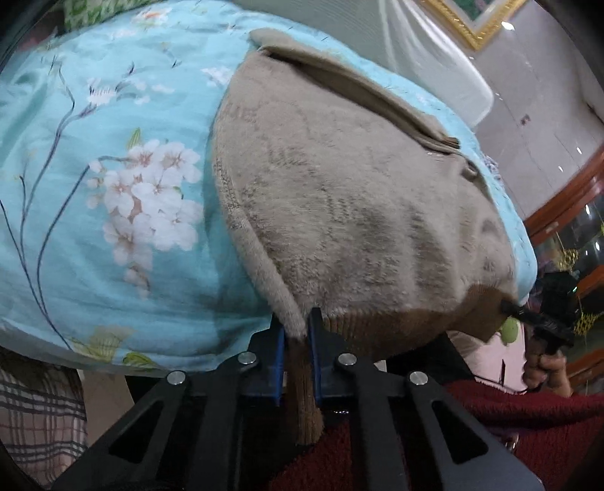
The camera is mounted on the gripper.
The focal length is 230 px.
Seen from the camera, pixel column 478, row 242 lies at a depth of 22cm.
Seen from the camera, pixel column 139, row 201 lies at a depth of 9cm.
Seen from the camera, pixel column 350, row 105 lies at a depth of 24cm.
Seen from the camera, pixel column 120, row 166 lies at a depth of 9cm.
Seen from the camera, pixel column 210, row 309 lies at a depth of 11cm.
Seen from the camera, pixel column 343, row 171 lies at a depth of 16cm.
Measured from the camera, pixel column 151, row 201 is 9cm away.
In the real scene, pixel column 478, row 242 and pixel column 120, row 166 are separated by 34cm, point to point.
